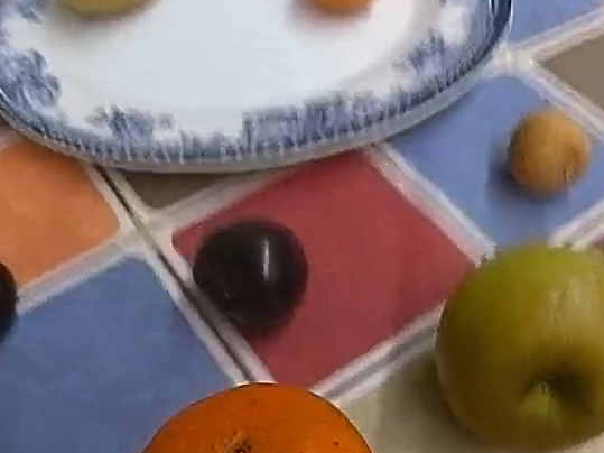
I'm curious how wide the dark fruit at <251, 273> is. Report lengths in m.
0.027 m

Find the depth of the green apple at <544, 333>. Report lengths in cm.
13.1 cm

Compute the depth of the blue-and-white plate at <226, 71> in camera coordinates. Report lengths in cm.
24.2 cm

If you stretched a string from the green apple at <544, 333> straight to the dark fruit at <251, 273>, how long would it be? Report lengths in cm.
7.3 cm

